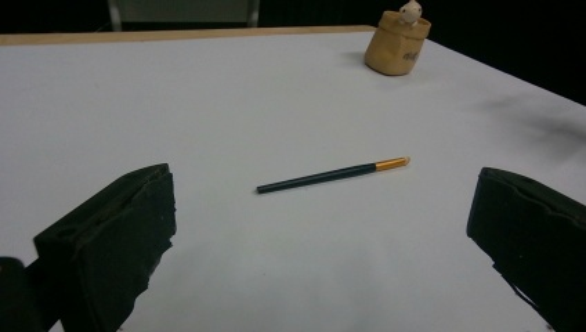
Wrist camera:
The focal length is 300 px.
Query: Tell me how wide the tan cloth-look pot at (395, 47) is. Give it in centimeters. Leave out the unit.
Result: 7.1
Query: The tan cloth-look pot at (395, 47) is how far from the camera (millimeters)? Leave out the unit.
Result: 438
